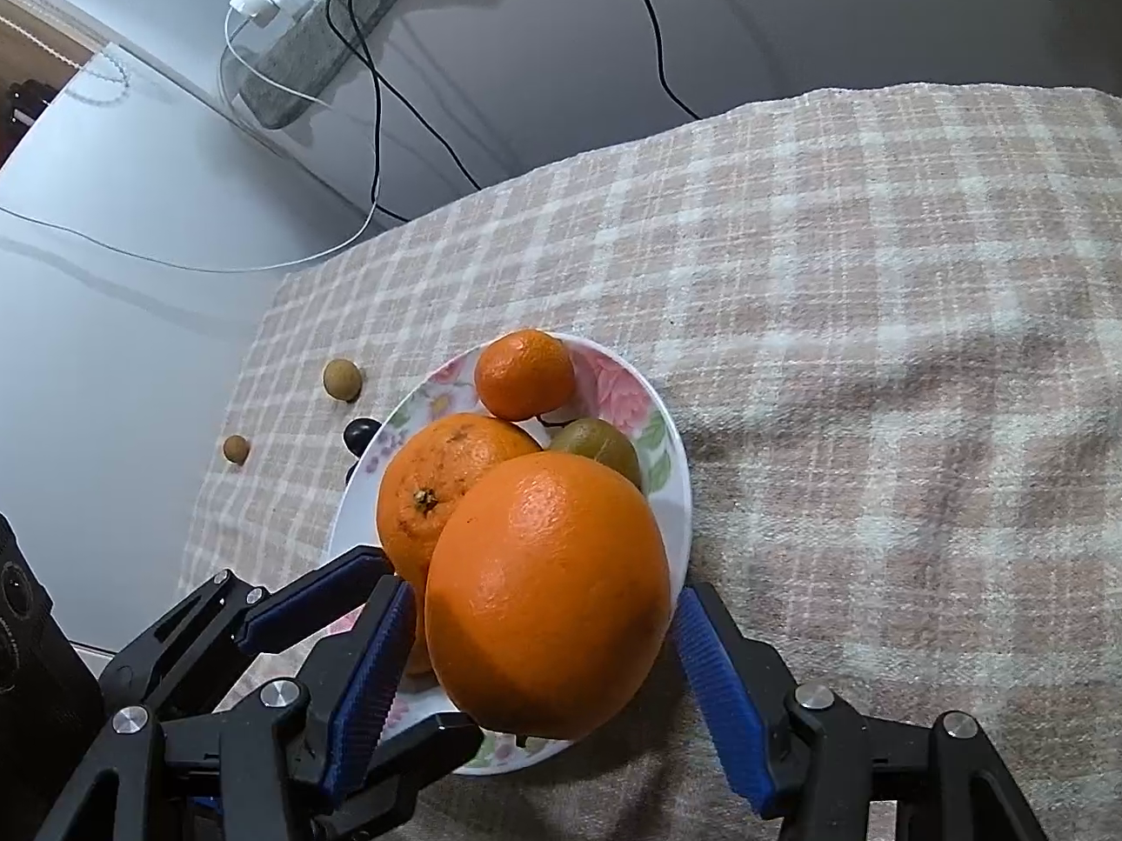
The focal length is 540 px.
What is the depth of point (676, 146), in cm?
26.2
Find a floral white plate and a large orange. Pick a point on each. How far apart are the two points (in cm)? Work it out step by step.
Floral white plate: pixel (611, 392), depth ≈ 19.5 cm
Large orange: pixel (548, 589), depth ≈ 9.9 cm
Gap in the image plane ≈ 5.4 cm
Depth gap = 19.5 - 9.9 = 9.6 cm
Straight-line distance = √(gap in the image plane² + depth gap²) = √(5.4² + 9.6²) = 11.0 cm
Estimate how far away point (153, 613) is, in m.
0.45
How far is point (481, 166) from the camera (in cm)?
53.5
